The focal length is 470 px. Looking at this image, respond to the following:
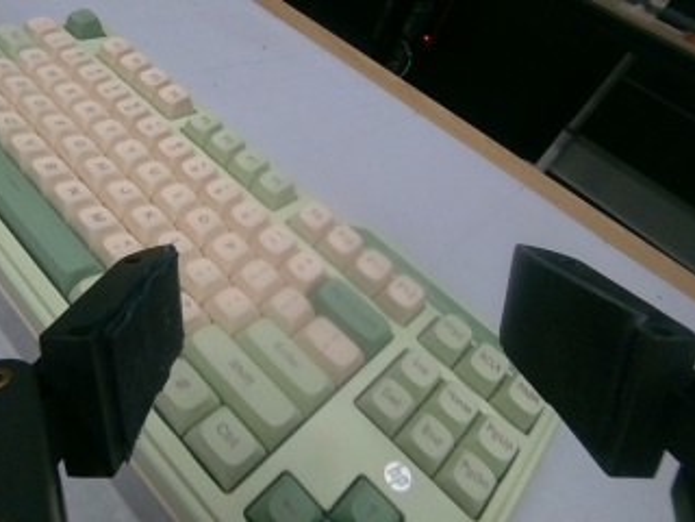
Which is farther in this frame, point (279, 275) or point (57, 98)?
point (57, 98)

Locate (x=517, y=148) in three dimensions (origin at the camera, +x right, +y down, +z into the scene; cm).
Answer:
(57.7, -38.2, 166.7)

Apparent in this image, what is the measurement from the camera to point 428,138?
0.426 metres

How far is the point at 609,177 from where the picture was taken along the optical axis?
1.532m

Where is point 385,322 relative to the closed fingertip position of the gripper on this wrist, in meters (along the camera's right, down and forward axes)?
(0.017, 0.020, 0.089)

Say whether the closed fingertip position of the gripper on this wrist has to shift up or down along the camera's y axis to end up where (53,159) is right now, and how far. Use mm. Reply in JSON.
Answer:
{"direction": "up", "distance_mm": 53}

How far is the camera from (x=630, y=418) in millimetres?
74

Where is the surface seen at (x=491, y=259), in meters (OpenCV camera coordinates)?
(0.097, -0.001, 0.330)

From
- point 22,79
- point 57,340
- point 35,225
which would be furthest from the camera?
point 22,79

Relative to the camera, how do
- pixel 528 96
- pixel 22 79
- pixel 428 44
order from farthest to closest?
pixel 428 44
pixel 528 96
pixel 22 79

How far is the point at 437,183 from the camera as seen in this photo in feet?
1.231

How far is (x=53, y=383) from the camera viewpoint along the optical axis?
63mm

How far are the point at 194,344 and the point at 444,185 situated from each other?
0.263m

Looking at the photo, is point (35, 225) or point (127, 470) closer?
point (127, 470)

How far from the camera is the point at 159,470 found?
0.144 metres

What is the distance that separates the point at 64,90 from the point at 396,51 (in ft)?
5.967

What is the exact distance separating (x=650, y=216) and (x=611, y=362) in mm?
1680

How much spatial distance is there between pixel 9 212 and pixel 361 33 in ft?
6.007

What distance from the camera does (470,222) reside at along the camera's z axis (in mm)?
352

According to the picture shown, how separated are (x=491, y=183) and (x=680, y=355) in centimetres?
35.2

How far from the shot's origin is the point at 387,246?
0.246m

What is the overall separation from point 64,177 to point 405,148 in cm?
26.7

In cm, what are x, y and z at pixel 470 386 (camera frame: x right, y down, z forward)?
(5.1, 5.2, 20.3)

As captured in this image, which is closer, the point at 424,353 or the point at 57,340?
the point at 57,340

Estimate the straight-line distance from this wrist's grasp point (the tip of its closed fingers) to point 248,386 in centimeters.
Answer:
7.2

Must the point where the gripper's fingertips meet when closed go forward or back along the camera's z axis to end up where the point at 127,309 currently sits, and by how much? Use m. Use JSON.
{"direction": "back", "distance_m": 0.042}

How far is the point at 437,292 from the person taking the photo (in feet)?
0.773
